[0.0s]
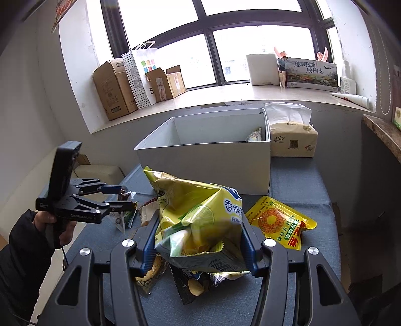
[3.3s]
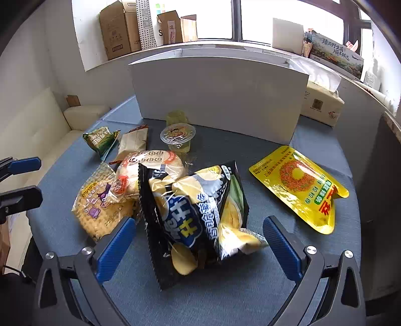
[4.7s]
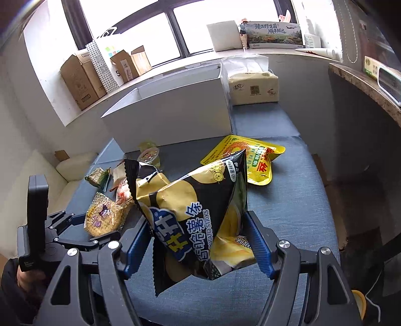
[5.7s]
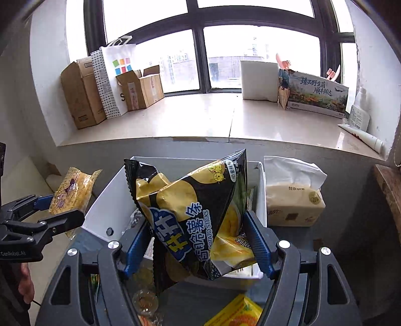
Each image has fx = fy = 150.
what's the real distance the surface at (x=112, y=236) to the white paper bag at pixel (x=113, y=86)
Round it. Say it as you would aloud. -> Sixty-eight centimetres
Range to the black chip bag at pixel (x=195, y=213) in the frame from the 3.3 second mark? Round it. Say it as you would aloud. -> Ten centimetres
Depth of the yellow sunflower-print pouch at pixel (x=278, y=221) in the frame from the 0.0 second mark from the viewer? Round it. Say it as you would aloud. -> Twenty-two centimetres
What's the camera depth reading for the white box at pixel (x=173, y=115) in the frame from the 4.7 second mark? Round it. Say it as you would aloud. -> Twenty-eight centimetres
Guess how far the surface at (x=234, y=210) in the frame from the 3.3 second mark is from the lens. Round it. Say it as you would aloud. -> Thirteen centimetres
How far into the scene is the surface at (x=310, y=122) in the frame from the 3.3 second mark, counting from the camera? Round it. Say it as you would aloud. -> Twenty-six centimetres
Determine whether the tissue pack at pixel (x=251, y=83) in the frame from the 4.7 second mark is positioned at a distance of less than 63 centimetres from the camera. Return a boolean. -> True
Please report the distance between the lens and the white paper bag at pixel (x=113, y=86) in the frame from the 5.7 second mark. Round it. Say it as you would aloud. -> Fifty-eight centimetres
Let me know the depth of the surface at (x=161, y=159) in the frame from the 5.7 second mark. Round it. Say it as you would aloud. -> Thirty-three centimetres
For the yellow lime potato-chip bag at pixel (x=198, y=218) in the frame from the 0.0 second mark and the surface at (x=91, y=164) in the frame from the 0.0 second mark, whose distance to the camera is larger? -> The surface at (x=91, y=164) in the frame from the 0.0 second mark
